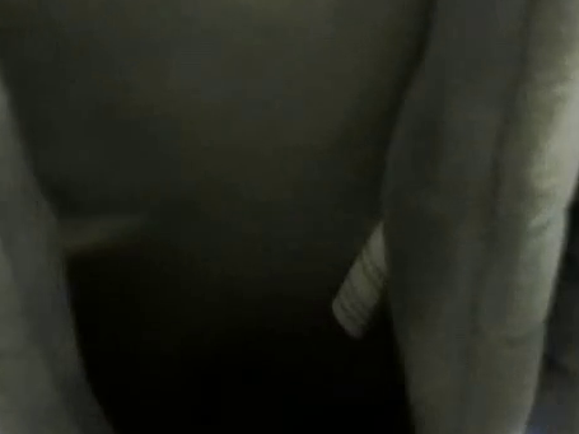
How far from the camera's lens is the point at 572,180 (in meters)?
0.116

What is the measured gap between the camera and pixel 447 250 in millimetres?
125

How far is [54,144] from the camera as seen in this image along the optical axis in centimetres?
12.7

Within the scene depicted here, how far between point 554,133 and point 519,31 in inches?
0.52

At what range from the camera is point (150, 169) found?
0.436ft

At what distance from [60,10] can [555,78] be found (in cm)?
5.7

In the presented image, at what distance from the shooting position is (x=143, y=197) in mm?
138

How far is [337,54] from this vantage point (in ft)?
0.384

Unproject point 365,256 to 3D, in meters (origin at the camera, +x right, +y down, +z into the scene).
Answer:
(0.013, 0.007, 0.154)

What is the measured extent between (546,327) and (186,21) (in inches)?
2.76

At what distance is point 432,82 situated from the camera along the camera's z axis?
0.117 metres

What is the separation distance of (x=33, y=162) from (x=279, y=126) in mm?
34

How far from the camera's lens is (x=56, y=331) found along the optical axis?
0.133 metres

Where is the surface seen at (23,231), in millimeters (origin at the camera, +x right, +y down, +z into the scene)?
(-34, 2, 121)

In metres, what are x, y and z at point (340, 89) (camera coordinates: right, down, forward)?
(0.007, -0.016, 0.123)

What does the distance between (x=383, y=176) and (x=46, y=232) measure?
0.157 ft

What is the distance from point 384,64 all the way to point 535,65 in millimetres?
21

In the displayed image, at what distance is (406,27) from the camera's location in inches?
4.55
